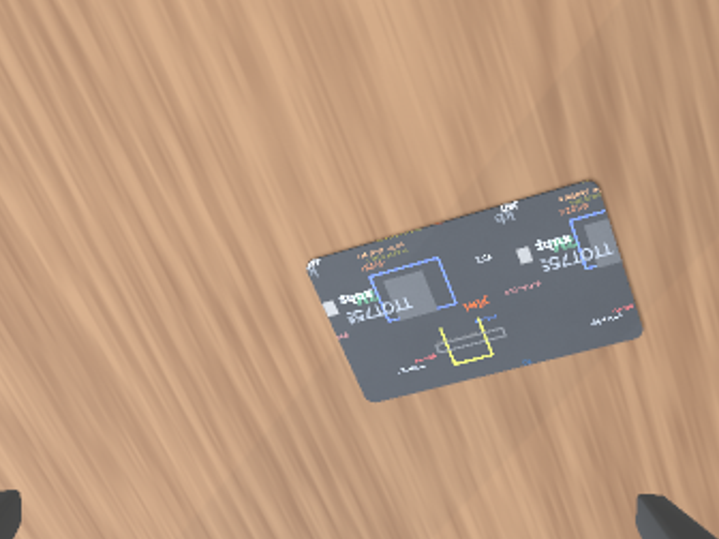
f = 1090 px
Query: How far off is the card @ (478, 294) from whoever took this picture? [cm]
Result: It's about 32 cm away.
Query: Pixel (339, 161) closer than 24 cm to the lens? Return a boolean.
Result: false
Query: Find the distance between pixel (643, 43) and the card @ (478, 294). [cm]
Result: That's roughly 9 cm.
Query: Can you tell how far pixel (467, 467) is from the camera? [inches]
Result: Somewhere near 14 in.
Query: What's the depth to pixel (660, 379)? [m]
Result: Around 0.33 m.
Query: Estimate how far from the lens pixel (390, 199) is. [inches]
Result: It's 12 in away.
